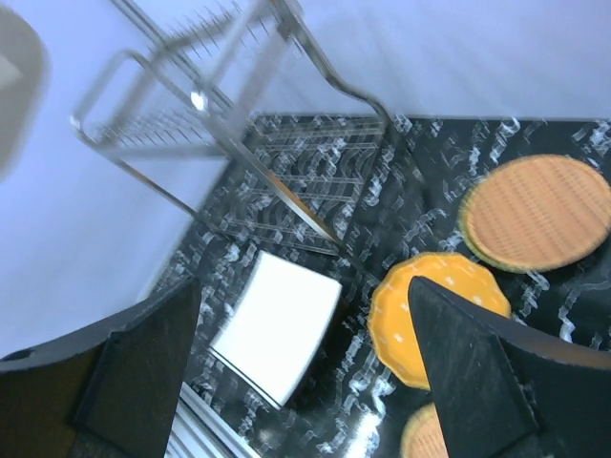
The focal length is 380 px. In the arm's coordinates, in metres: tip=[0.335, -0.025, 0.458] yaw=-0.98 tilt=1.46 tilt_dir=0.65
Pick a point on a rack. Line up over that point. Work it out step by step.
Rack: pixel (229, 124)
Going straight down, the gripper lands at: (488, 411)
Offset right in the picture ≈ -0.148 m
Offset up in the picture ≈ 0.263 m
Picture right, in the arm's axes = (cos(yaw), sin(yaw)) = (cos(-0.98), sin(-0.98)) = (0.557, -0.830)
Picture up, in the arm's axes = (-sin(yaw), cos(yaw)) = (0.830, 0.557)
Move = offset right * picture right + offset up * picture up = -0.148 * (0.557, -0.830) + 0.263 * (0.830, 0.557) = (0.136, 0.269) m
Goal = tip + move = (0.335, -0.025) + (0.136, 0.269) = (0.471, 0.244) m
Distance to move = sqrt(0.136^2 + 0.269^2) = 0.301 m
Lined up before the move (within 0.02 m)? 0.301 >= 0.02, so no
